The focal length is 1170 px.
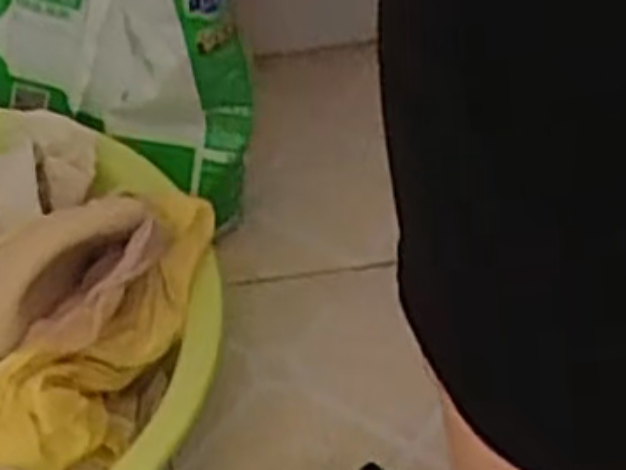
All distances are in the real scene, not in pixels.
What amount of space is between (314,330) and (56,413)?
263 mm

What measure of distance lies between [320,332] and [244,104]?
167 millimetres

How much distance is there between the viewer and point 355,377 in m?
0.796

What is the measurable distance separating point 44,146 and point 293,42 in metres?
0.580

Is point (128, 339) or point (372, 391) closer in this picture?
point (128, 339)

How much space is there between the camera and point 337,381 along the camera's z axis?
79.4cm

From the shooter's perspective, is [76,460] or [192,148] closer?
[76,460]

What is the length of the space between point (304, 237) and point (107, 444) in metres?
0.268

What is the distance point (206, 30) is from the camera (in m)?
0.714

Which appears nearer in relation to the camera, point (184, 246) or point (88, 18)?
point (184, 246)

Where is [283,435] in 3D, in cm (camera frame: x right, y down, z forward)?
(-1.9, 13.1, 76.3)

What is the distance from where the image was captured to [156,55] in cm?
73.0

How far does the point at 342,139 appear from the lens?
0.941 meters

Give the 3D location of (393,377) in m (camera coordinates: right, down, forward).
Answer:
(0.054, 0.096, 0.795)

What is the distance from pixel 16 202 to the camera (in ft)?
2.446

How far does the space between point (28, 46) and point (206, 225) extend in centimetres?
24.3

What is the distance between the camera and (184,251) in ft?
2.319

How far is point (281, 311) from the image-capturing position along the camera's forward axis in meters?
0.832

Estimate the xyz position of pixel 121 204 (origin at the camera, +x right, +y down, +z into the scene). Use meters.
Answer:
(-0.106, -0.017, 0.644)

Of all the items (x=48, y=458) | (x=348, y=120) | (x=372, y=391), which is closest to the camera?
(x=48, y=458)

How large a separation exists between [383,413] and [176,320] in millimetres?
168

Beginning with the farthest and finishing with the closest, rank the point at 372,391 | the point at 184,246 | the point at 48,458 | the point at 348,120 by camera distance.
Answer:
the point at 348,120
the point at 372,391
the point at 184,246
the point at 48,458

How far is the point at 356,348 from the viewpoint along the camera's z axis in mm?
819
